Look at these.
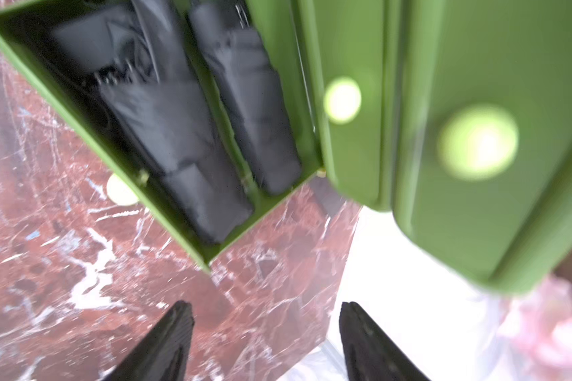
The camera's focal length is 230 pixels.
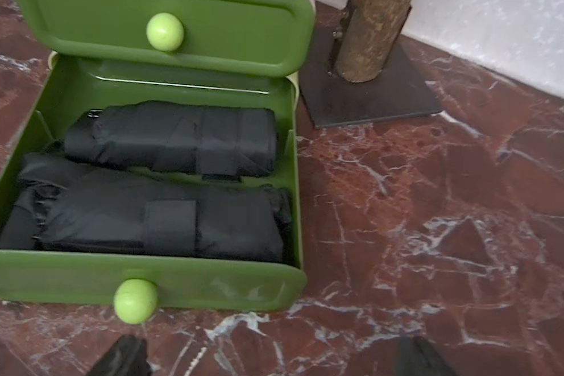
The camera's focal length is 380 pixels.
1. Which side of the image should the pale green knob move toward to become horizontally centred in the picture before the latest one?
left
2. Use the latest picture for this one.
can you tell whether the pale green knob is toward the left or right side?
left
